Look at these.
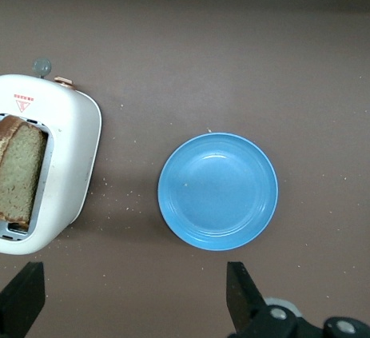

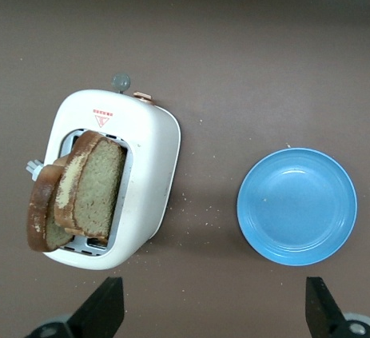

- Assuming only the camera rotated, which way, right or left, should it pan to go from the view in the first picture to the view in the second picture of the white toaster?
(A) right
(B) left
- B
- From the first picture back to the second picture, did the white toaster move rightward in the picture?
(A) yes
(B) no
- A
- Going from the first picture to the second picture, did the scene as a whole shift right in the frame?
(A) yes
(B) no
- A
